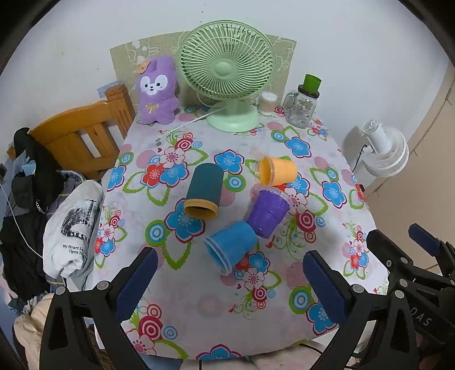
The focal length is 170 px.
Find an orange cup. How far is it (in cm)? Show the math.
Position in the image: (273, 171)
Opposite edges: (276, 185), (278, 157)
Size in the image = sqrt((278 - 276)^2 + (185 - 157)^2) = 28 px
Real size: about 6.0 cm
Distance = focal length * real size / size in the image = 170 * 6.0 / 28 = 36.4 cm
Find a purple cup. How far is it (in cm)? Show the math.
Position in the image: (270, 208)
Opposite edges: (253, 229), (279, 195)
Size in the image = sqrt((279 - 253)^2 + (229 - 195)^2) = 43 px
Real size: about 7.8 cm
Distance = focal length * real size / size in the image = 170 * 7.8 / 43 = 30.8 cm
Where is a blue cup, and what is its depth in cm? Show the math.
Position in the image: (228, 246)
Opposite edges: (224, 228), (240, 259)
Size in the image = sqrt((240 - 224)^2 + (259 - 228)^2) = 35 px
Real size: about 5.7 cm
Distance = focal length * real size / size in the image = 170 * 5.7 / 35 = 27.7 cm
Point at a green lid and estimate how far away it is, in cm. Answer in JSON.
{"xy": [312, 82], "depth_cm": 39.3}
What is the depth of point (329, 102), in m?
0.578
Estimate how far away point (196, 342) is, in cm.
22.9
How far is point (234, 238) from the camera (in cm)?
27.6
